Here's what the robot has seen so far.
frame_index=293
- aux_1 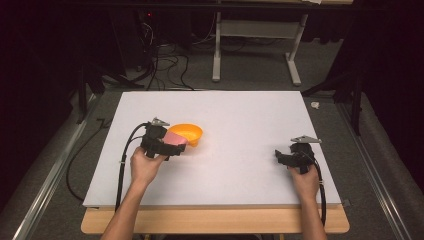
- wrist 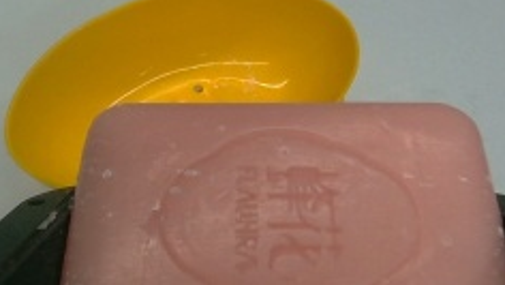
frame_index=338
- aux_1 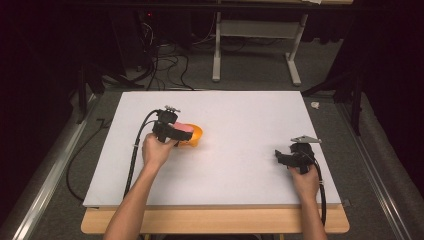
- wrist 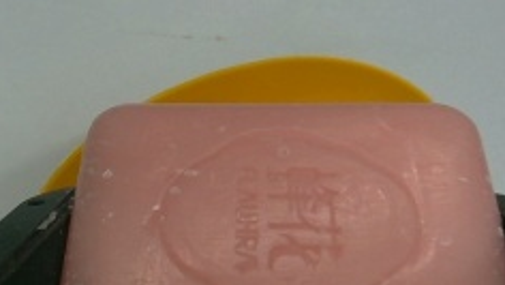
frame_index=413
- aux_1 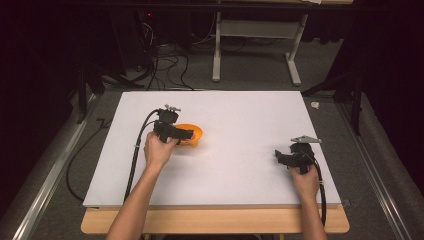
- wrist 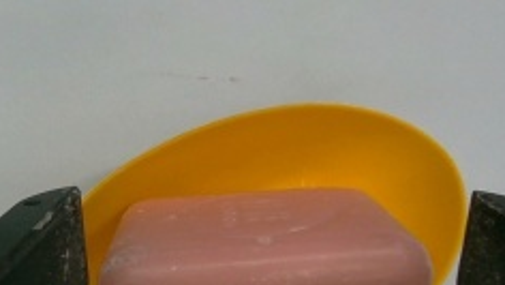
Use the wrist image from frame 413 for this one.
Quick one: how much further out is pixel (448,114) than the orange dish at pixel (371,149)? It's 7.1 cm farther away.
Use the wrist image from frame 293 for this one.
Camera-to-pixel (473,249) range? Estimated at 7.6 cm.
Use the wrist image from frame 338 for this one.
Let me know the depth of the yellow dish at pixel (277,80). Around 14.1 cm.
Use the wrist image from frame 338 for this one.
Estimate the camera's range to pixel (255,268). I'd estimate 7.2 cm.
